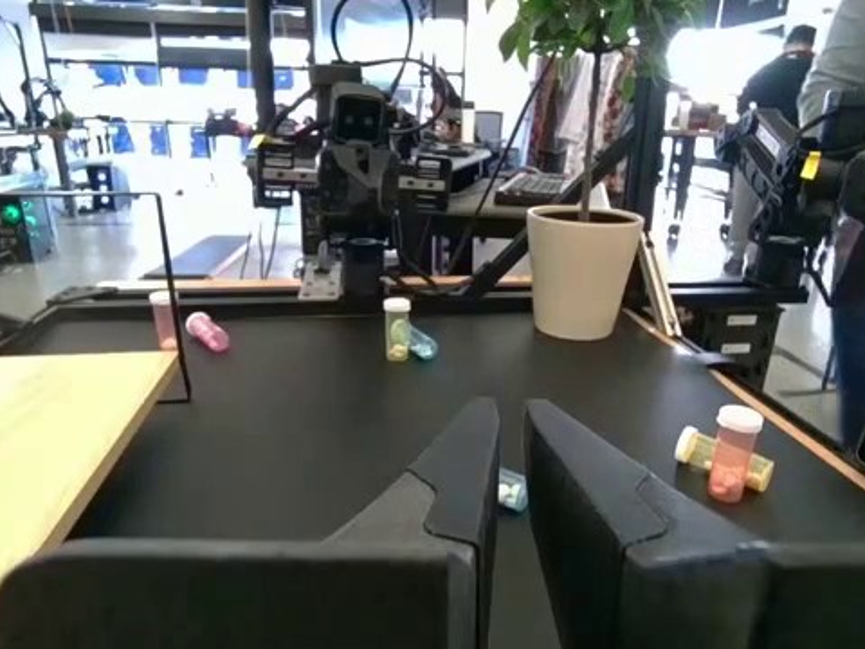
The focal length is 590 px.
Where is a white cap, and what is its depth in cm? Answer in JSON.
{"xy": [741, 420], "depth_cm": 38.3}
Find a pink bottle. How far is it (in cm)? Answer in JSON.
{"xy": [204, 330], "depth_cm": 61.6}
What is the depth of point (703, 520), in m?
0.062
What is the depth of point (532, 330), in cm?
69.7
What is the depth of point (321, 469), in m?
0.412
